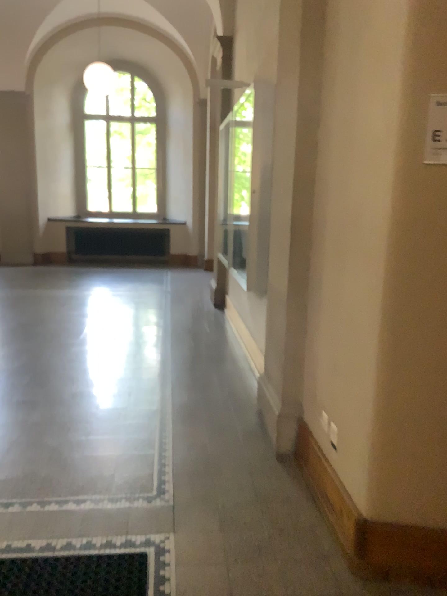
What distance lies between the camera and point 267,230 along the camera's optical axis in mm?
3270

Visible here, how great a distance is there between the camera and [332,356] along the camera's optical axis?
229 cm

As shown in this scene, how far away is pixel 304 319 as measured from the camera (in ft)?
8.78

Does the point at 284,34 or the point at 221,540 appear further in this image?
the point at 284,34

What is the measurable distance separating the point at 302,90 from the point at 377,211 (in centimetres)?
106

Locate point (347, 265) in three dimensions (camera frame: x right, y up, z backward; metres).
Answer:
(0.53, 0.11, -2.12)

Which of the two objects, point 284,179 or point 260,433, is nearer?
point 284,179

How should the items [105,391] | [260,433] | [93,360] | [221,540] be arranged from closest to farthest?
[221,540] < [260,433] < [105,391] < [93,360]

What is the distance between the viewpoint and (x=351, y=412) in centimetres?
206

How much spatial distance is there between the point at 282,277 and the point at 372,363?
98 centimetres

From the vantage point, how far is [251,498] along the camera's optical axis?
7.77 ft

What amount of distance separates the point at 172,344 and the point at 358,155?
3.09m

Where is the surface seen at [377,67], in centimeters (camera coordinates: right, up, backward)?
(55, 80, -179)

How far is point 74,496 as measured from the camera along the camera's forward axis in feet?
7.71

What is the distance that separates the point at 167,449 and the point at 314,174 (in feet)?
5.51

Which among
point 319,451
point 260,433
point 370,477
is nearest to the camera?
point 370,477

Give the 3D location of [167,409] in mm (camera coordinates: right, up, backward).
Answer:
(-362, -780, -3301)

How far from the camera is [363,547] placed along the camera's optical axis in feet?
6.29

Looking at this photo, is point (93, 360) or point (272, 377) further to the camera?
point (93, 360)

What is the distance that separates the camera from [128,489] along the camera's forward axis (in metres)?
2.41

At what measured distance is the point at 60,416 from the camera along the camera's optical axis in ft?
10.4

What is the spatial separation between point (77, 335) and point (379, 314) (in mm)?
3734

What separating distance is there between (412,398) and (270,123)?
6.71 feet
